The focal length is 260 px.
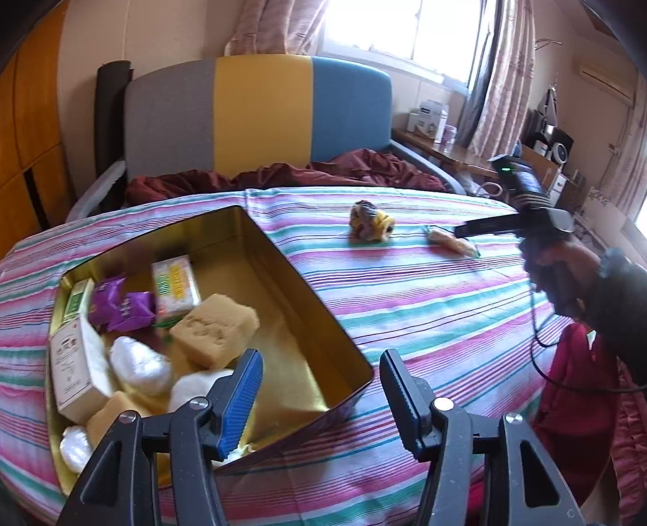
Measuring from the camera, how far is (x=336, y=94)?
2.876 feet

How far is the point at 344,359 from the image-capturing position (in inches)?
7.99

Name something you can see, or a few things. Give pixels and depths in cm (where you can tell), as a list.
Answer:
- gold tin (285,293): 27.4 cm
- green-and-yellow packet (175,286): 24.6 cm
- white box (75,365)
- striped table (431,311): 29.3 cm
- tan sponge block (215,330): 17.9 cm

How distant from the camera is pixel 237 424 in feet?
0.231

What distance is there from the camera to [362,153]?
705 millimetres

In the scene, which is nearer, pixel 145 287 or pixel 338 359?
pixel 338 359

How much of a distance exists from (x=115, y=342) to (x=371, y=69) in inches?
49.12

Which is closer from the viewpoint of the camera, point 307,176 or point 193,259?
point 193,259

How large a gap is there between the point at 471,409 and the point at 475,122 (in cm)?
188.9

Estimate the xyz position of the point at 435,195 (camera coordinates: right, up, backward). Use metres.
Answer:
(0.290, 0.179, -0.603)

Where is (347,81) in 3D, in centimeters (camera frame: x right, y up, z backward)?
(9.9, 76.1, -86.6)

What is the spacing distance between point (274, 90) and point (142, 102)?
1.718ft

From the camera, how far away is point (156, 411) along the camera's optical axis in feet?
0.521

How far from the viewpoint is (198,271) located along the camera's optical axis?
0.976 ft

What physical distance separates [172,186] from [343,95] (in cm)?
77.0

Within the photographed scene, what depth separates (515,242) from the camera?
0.510m

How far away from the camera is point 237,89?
75.4 cm

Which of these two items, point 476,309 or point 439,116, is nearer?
point 476,309
